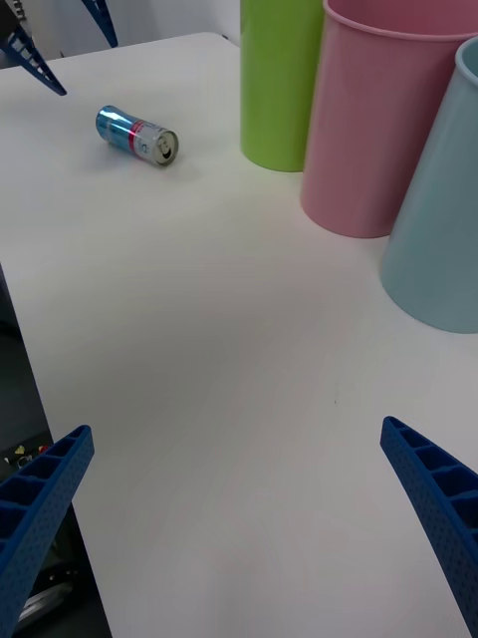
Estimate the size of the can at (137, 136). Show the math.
True size ≈ 13.0 cm
Opposite edges: (96, 119), (177, 153)
Apparent size = √((177 − 96)² + (153 − 119)²) = 88 px
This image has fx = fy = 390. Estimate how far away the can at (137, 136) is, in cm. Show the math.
Depth = focal length × true size / apparent size = 390 × 13.0 / 88 = 57.6 cm
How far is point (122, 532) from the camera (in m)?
0.286
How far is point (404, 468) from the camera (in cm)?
13.7
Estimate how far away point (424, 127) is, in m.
0.365
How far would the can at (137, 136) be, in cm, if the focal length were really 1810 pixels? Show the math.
Depth = focal length × true size / apparent size = 1810 × 13.0 / 88 = 267.4 cm
